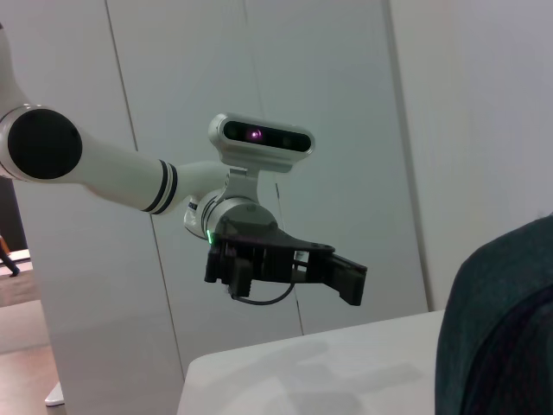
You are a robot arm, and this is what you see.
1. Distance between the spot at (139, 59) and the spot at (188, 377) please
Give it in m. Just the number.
1.0
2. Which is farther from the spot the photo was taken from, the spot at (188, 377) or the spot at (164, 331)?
spot at (164, 331)
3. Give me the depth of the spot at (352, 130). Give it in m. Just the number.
1.4
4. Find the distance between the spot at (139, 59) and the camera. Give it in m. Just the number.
1.4
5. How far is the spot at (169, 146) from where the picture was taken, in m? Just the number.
1.5
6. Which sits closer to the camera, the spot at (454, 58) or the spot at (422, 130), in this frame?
spot at (454, 58)
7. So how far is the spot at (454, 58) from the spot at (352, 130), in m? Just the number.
0.4
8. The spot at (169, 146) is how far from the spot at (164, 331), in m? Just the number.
0.5
